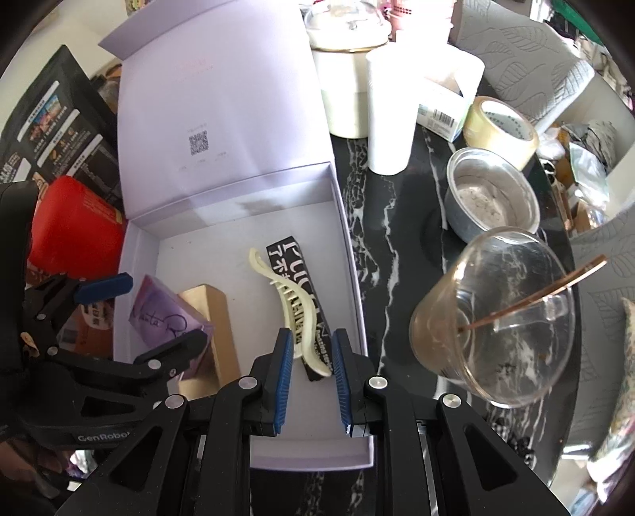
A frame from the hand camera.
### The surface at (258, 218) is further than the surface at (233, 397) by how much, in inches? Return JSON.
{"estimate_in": 6.7}

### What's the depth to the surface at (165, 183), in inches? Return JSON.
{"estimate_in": 7.5}

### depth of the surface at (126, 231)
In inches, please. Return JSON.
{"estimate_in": 8.4}

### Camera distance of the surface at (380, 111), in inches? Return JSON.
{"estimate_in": 6.5}

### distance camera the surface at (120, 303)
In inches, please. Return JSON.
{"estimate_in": 7.2}

